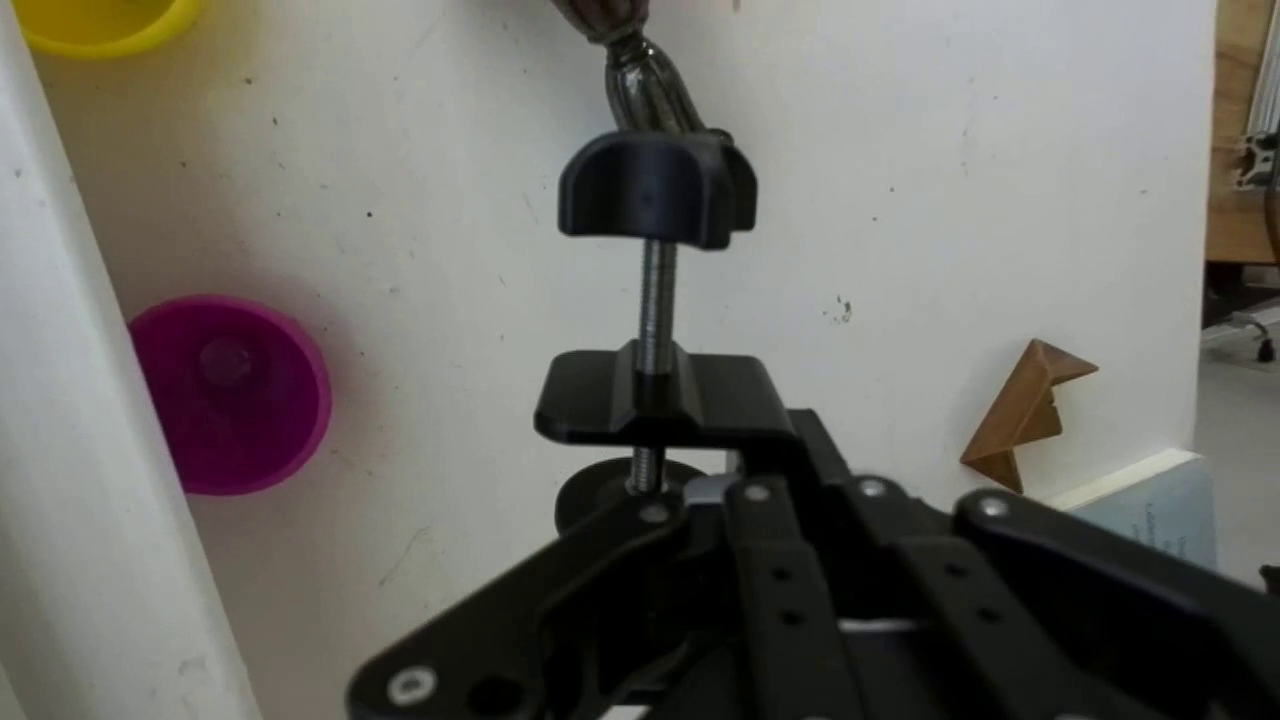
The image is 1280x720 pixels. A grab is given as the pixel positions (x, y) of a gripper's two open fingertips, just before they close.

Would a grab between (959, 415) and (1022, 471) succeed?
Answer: Yes

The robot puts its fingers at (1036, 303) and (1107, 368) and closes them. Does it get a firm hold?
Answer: No

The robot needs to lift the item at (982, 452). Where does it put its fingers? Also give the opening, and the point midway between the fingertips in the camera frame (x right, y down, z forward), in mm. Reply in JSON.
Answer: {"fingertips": [[972, 373], [1060, 446]], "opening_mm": 62, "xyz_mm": [163, 20, 322]}

